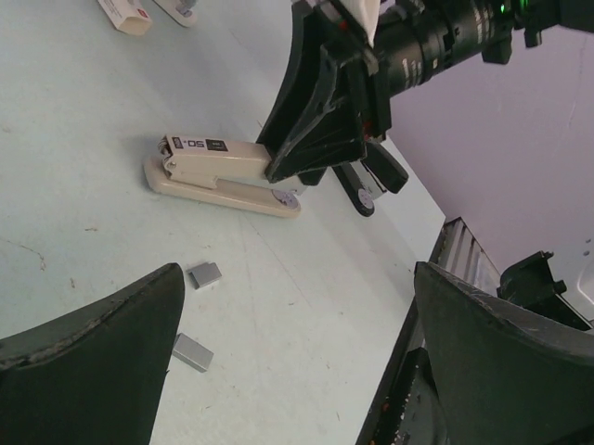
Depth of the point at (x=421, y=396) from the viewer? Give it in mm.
395 millimeters
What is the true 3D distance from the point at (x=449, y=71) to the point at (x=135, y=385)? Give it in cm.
69.7 centimeters
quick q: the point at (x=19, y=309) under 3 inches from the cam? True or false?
false
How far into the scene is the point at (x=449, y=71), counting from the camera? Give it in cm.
66.2 centimeters
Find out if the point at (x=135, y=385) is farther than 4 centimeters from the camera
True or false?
true
